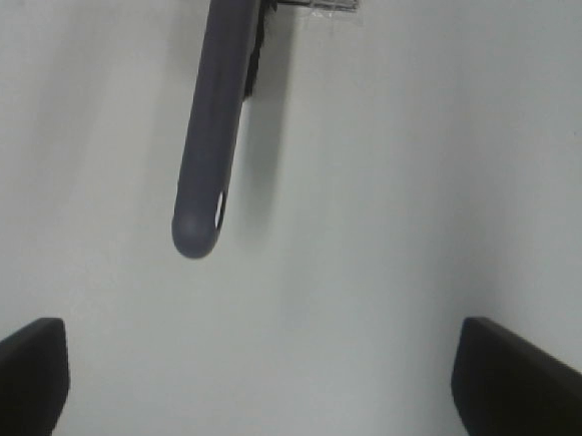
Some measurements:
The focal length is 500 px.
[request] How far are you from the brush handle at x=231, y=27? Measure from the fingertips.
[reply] The brush handle at x=231, y=27 is 8.7 inches away.
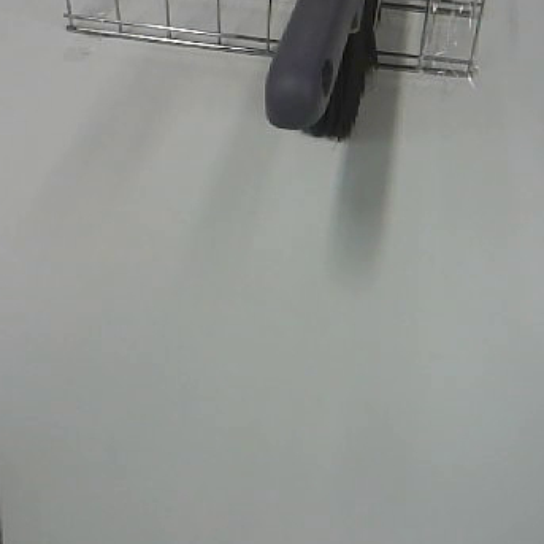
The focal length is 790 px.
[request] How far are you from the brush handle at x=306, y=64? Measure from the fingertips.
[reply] The brush handle at x=306, y=64 is 10.3 inches away.
